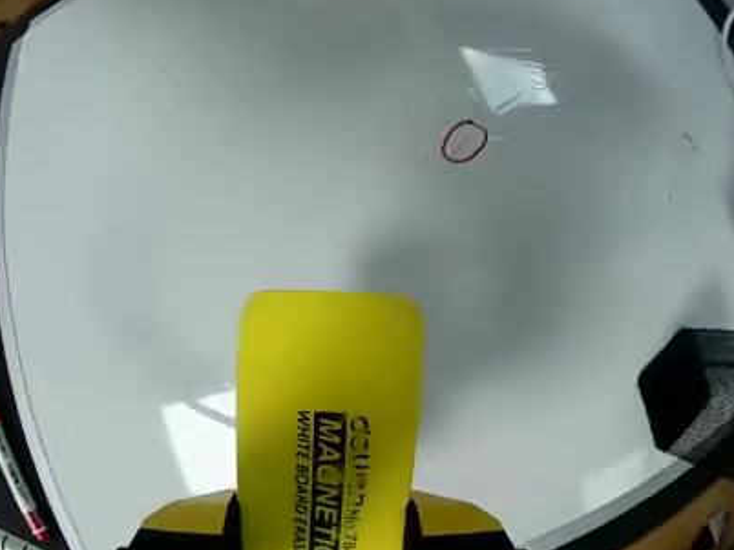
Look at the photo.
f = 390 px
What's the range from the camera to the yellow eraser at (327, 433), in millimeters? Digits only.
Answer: 86
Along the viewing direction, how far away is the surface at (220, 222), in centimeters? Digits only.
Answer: 21.0
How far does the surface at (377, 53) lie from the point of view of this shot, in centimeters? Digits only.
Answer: 23.0
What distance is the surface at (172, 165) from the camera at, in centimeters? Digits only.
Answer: 21.3
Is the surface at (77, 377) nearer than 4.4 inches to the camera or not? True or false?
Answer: false
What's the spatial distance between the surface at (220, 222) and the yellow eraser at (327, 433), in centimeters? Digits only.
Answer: 16.1
